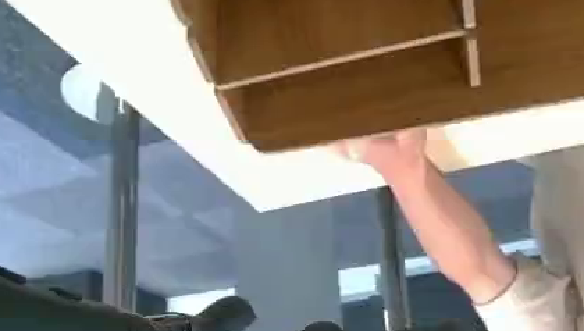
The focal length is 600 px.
> is the camera less than 4 inches away from point (249, 92)
no
> the depth at point (321, 105)? Reply in plain English.
The depth of point (321, 105) is 10.5 inches.
> how far away is point (220, 74) from the camera in this shot
Reply in plain English.
Point (220, 74) has a depth from the camera of 10.1 inches.
> point (556, 86) or point (263, 291) nearer to camera
Reply in plain English.
Of point (556, 86) and point (263, 291), the shallower in depth is point (556, 86).
> Estimate how far from the lens point (559, 9) is. Reply in plain English.
Point (559, 9) sits 10.0 inches from the camera.
> i need the depth for point (583, 61)
Reply in plain English.
Point (583, 61) has a depth from the camera of 9.4 inches.
